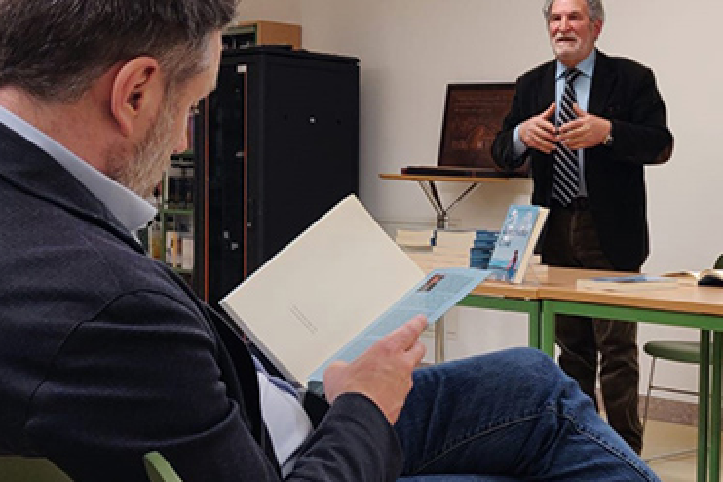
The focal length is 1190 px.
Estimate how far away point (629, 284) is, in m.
3.352
